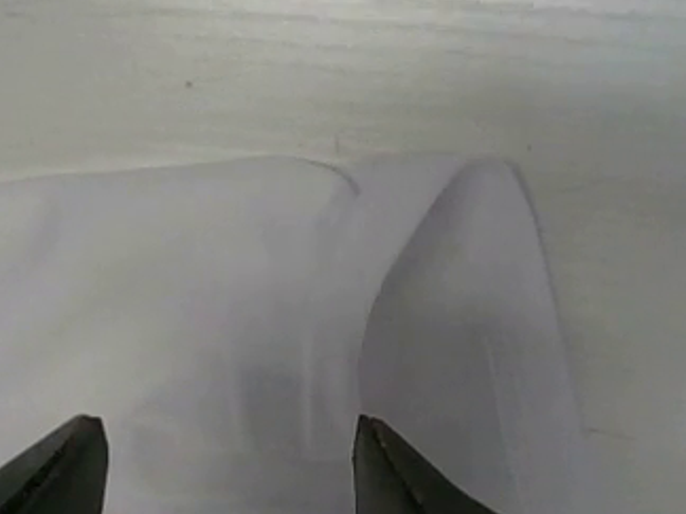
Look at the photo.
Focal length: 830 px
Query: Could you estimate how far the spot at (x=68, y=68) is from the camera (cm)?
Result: ~20.0cm.
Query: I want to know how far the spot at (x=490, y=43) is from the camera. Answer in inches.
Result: ~7.4in.
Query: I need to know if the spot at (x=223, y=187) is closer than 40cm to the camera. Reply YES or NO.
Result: YES.
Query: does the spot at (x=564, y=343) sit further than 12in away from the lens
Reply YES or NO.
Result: NO.
